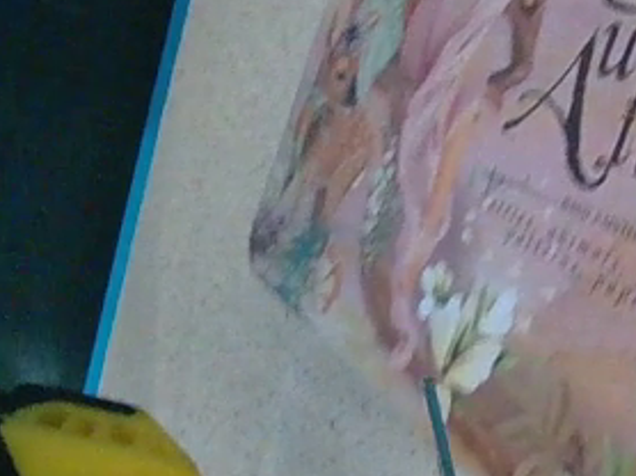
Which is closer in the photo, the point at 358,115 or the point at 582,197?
the point at 582,197

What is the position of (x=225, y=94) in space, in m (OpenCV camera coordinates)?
(-0.060, -0.095, 0.625)

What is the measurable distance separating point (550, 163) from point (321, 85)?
11.2 cm

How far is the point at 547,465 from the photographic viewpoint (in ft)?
0.507

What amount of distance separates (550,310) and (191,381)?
0.432 m

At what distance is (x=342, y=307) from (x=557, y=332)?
0.272 feet

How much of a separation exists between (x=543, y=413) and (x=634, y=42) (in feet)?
0.229

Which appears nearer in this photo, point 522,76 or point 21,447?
point 522,76

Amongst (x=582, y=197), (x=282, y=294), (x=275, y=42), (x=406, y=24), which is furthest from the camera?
(x=275, y=42)

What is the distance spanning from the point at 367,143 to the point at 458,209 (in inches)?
1.99

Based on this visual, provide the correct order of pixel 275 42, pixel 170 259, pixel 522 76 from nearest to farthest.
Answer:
1. pixel 522 76
2. pixel 275 42
3. pixel 170 259

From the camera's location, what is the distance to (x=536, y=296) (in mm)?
167

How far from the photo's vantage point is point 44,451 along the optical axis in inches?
10.98

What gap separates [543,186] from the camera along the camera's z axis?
17.3 cm

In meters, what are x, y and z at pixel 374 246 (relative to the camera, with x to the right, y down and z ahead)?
(0.014, 0.002, 0.225)

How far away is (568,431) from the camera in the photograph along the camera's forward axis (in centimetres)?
15.2

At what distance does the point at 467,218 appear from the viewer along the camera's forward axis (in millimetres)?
193

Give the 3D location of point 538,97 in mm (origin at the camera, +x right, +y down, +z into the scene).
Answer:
(45, -29, 181)

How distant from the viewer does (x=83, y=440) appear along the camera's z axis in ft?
0.905

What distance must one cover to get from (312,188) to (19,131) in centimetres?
58.2

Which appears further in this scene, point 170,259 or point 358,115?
point 170,259

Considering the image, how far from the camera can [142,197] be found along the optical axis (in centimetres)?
80.1

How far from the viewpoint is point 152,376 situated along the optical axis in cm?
63.6
